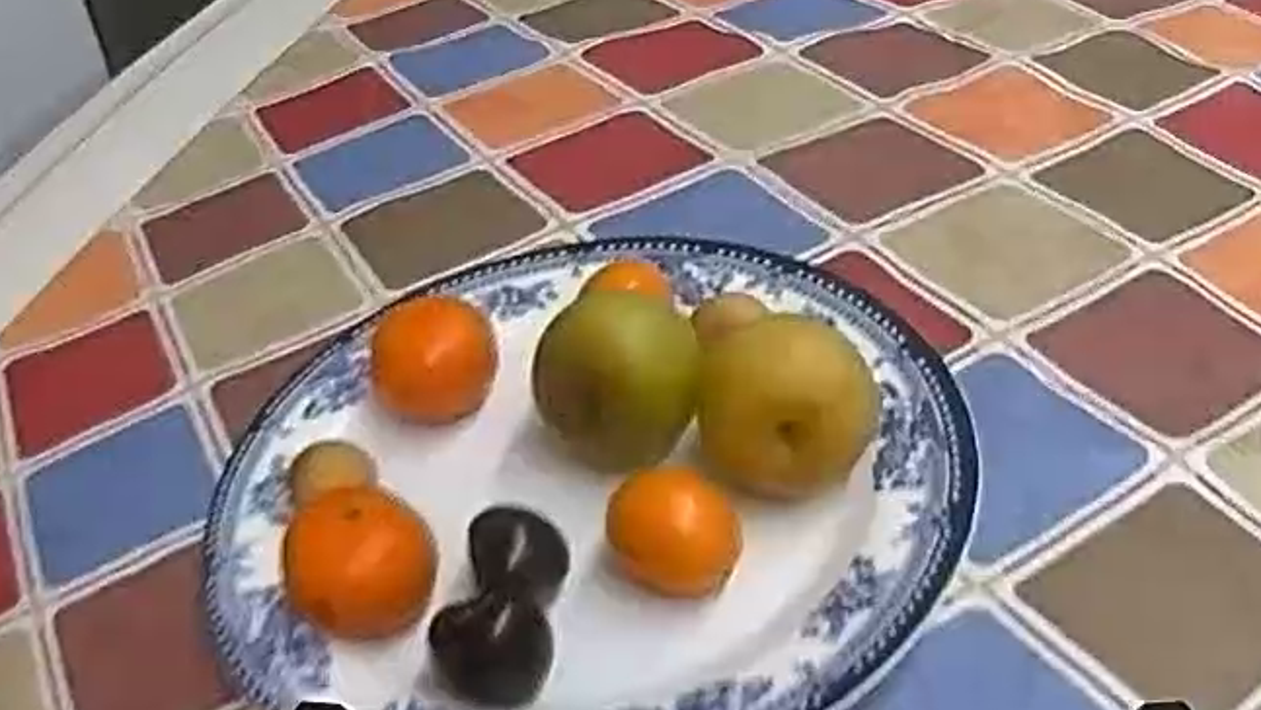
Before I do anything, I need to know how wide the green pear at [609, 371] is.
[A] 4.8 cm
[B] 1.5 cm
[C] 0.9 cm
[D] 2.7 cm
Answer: [A]
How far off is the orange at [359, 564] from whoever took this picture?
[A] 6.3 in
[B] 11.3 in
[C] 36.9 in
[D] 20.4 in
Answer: [B]
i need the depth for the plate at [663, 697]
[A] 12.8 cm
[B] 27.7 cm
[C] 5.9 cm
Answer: [B]
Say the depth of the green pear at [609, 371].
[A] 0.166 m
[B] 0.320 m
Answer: [B]
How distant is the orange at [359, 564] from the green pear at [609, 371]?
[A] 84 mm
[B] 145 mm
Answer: [A]
